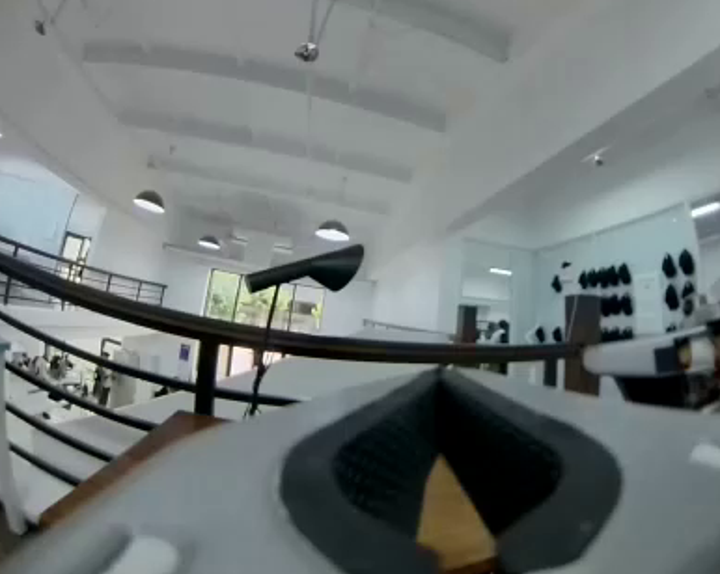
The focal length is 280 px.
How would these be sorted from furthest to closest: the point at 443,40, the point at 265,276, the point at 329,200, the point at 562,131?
the point at 329,200 → the point at 443,40 → the point at 562,131 → the point at 265,276

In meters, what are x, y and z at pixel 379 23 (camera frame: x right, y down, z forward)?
(0.055, -2.749, 2.194)

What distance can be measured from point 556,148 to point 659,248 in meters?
2.274

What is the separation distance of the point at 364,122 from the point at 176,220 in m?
5.884

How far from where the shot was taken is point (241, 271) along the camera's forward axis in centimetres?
769.6

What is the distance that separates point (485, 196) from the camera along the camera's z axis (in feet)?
8.656

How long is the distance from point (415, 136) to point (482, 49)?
203.4 centimetres

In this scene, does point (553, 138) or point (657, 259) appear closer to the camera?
point (553, 138)

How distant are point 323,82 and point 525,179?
3074mm

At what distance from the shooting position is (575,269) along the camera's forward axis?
357.8 centimetres

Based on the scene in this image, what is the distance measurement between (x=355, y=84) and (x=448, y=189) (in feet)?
6.454

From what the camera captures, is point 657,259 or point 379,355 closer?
point 379,355

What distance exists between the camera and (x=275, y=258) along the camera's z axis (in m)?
7.812

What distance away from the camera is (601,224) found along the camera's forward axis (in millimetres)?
2948

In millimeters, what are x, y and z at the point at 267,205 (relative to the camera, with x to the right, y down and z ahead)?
(-2363, -1954, 6917)

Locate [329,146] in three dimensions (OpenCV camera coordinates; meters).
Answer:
(-0.642, -2.515, 4.761)

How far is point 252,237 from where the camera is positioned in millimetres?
7613

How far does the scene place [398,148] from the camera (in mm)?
4483

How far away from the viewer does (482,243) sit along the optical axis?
4.529m

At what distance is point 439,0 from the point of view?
1771 mm

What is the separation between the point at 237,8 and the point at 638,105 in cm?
405.5

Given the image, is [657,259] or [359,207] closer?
[657,259]

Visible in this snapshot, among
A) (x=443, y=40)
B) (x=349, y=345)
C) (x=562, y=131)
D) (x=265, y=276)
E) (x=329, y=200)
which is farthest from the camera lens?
(x=329, y=200)
